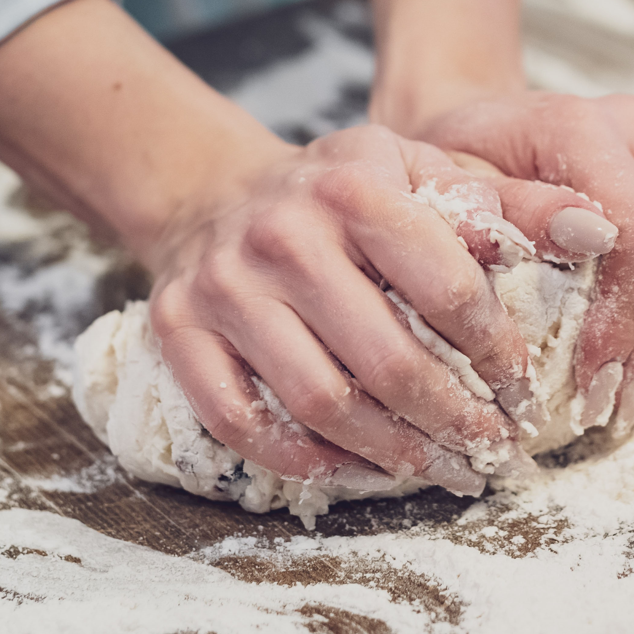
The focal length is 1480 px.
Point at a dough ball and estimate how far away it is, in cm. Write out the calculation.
Location: (220, 475)
Edge pixels: (93, 427), (574, 352)
Size in the image = √((574 - 93)² + (427 - 352)²) = 487 px
Actual size ≈ 19.0 cm
Distance from the camera = focal length · actual size / size in the image = 1480 · 19.0 / 487 = 57.7 cm
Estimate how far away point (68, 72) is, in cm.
62.9
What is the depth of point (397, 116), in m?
0.702
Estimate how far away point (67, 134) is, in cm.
63.1
